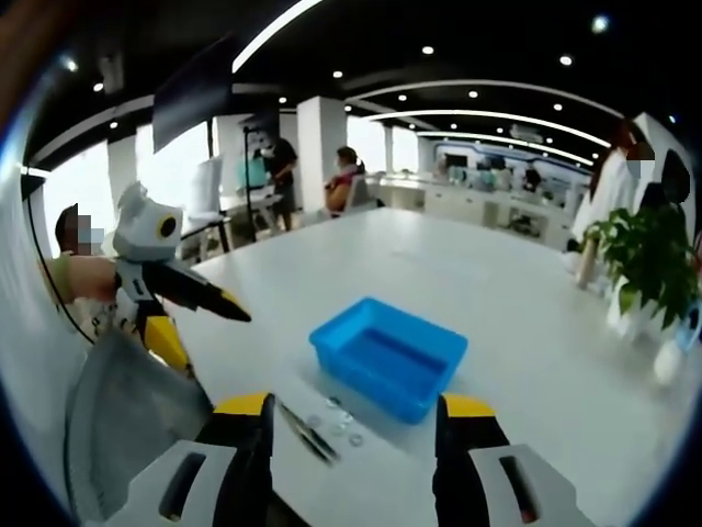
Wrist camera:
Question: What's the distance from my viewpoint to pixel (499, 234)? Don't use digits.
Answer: eighty-nine centimetres

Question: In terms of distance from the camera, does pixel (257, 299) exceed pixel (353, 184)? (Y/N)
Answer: N

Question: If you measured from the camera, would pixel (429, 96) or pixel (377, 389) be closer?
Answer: pixel (377, 389)

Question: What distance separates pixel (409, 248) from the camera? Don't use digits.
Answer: seventy-one centimetres

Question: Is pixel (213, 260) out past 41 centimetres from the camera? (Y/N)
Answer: Y

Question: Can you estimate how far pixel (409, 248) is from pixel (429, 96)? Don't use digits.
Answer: four hundred twenty-six centimetres

